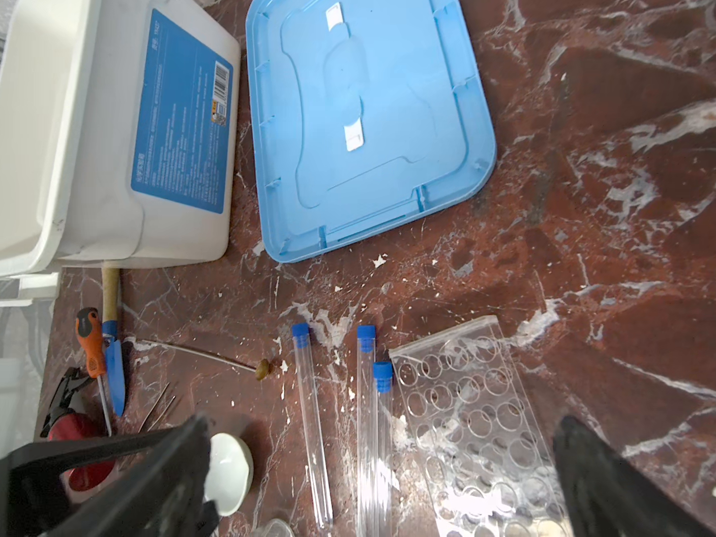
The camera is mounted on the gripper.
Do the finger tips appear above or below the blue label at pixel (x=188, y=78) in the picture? below
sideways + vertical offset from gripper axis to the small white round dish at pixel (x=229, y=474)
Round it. left by 6 inches / down by 10 inches
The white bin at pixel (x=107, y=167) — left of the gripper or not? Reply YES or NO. YES
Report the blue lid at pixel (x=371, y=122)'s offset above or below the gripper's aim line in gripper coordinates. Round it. up by 1 inch
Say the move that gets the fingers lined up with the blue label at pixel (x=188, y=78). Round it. left by 8 inches / up by 2 inches
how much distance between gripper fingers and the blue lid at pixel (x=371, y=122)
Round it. roughly 11 inches
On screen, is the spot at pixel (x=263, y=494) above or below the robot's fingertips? below
